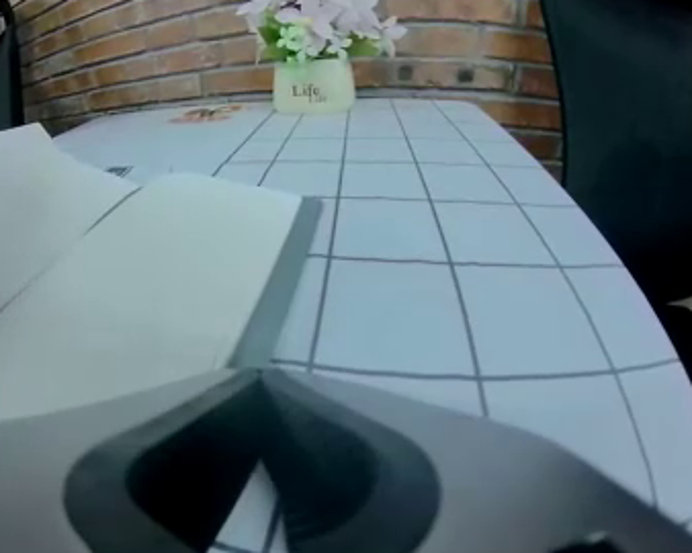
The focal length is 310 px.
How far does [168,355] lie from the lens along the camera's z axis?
0.406 ft

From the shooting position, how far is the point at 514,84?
0.485m

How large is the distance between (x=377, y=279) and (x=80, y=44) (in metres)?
0.854

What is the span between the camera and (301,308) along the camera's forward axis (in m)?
0.148

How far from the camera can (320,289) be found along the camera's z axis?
156mm

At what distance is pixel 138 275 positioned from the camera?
0.474 ft

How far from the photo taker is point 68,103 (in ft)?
1.674

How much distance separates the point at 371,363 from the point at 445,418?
0.049 m

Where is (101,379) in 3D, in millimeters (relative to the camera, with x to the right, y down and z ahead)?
(-106, 53, 111)

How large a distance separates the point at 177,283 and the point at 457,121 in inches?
15.27

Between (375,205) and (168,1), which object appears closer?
(375,205)

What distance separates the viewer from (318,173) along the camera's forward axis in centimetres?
25.5

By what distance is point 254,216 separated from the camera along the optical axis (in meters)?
0.191

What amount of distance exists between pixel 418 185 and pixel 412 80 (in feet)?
1.244

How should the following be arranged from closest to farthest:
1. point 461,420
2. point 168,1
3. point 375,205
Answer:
point 461,420, point 375,205, point 168,1

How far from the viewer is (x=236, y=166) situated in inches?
10.38

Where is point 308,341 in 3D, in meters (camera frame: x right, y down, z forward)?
(-0.016, 0.028, 0.134)

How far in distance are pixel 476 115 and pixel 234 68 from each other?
1.459ft

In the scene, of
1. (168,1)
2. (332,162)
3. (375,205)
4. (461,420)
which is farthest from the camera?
(168,1)

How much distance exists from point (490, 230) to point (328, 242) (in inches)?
4.10

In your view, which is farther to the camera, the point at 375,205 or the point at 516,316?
the point at 375,205

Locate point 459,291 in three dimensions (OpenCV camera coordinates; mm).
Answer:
(57, 8, 159)

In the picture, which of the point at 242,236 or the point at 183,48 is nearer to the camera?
the point at 242,236
